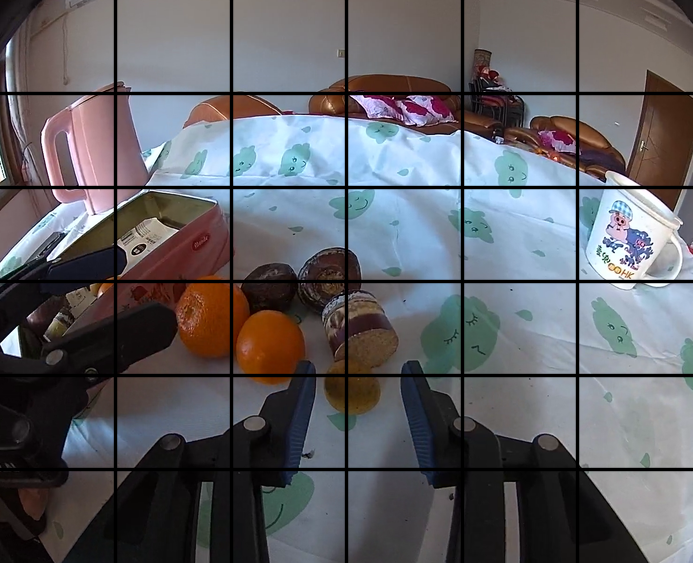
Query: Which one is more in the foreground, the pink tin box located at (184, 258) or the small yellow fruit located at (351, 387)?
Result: The small yellow fruit
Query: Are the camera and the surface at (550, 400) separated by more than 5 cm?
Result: Yep
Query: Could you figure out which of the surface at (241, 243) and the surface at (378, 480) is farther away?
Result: The surface at (241, 243)
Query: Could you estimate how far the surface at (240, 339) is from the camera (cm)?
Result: 13.7 cm
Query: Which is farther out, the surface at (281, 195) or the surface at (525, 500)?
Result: The surface at (281, 195)
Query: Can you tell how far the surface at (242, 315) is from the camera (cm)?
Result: 14.9 cm
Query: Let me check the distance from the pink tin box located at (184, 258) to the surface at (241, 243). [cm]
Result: 6.6 cm
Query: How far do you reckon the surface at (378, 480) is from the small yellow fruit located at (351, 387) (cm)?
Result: 4.6 cm
